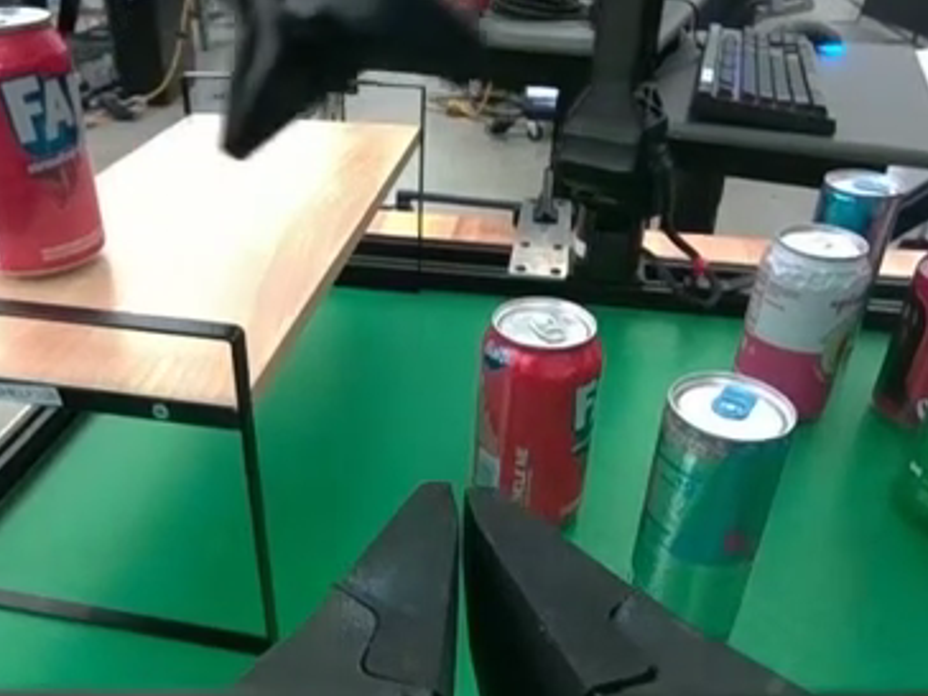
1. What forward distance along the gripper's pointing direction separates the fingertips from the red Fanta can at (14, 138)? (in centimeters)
29.6 cm
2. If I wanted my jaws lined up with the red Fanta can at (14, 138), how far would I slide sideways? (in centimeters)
18.2 cm left
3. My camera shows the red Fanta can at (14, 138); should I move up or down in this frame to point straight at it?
up
